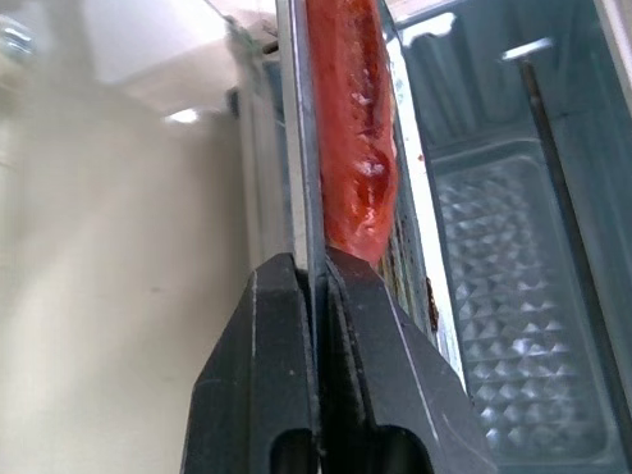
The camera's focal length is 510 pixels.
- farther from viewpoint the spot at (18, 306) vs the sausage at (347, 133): spot at (18, 306)
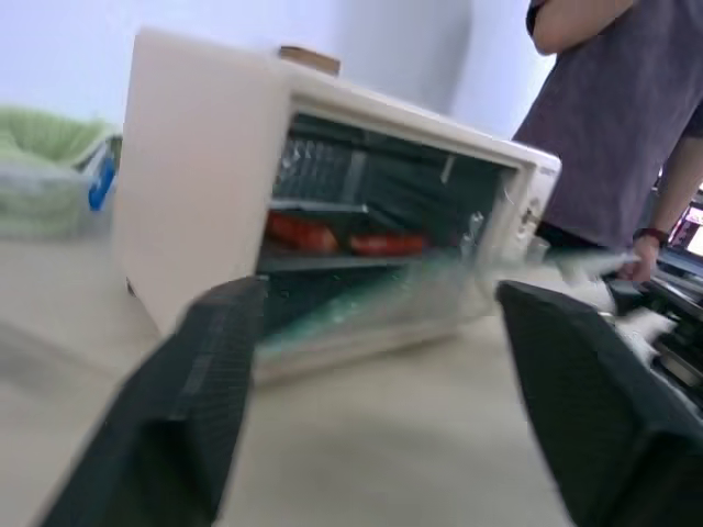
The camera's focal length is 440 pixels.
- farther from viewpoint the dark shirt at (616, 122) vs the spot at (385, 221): dark shirt at (616, 122)
